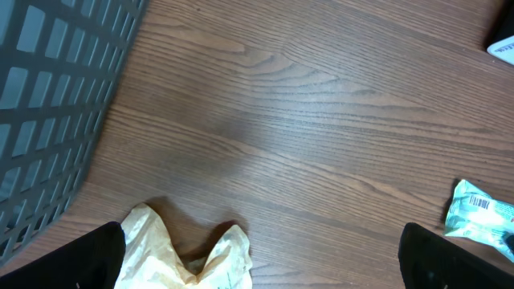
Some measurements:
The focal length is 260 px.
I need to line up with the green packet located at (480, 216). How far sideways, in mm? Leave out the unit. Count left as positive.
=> -326
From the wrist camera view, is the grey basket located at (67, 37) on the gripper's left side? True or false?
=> true
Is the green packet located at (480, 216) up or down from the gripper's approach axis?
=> down
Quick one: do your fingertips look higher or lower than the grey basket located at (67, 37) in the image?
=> lower
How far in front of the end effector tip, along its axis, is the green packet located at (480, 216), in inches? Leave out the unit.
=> 8.9
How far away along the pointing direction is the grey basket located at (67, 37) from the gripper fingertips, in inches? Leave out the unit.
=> 5.0
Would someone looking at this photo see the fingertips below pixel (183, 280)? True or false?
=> false
